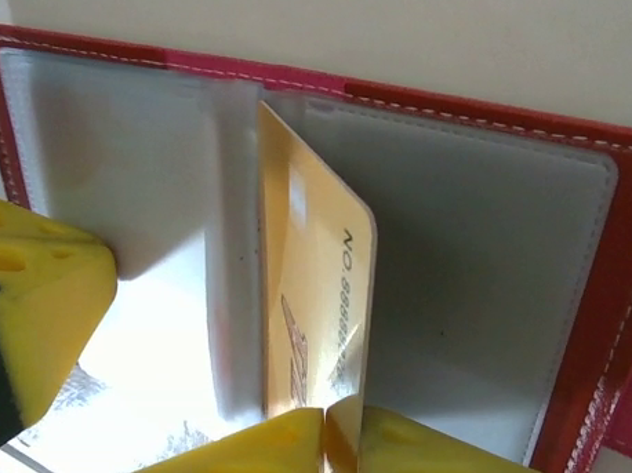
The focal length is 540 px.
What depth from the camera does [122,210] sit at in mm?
136

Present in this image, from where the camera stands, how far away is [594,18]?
0.08 m

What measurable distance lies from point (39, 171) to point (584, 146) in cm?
13.2

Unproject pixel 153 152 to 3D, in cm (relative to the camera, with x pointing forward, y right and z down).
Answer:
(12.4, -3.7, -1.9)

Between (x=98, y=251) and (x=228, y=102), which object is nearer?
(x=228, y=102)

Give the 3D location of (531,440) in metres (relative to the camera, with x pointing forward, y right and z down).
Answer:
(0.106, 0.043, 0.041)

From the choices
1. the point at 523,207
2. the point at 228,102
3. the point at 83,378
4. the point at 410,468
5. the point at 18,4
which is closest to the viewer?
the point at 410,468

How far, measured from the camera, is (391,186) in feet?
0.33

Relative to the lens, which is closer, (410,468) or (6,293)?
(410,468)

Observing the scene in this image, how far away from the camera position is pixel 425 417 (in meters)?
0.12

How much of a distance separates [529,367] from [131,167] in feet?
0.32

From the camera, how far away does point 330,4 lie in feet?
0.31

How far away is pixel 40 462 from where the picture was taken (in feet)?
0.78

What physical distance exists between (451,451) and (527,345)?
0.113ft

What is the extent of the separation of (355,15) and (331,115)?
0.69 inches

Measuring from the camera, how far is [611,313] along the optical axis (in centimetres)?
8.9

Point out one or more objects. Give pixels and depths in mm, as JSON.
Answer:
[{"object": "gold credit card", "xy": [308, 283], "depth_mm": 99}]

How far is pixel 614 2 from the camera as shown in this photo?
75 mm
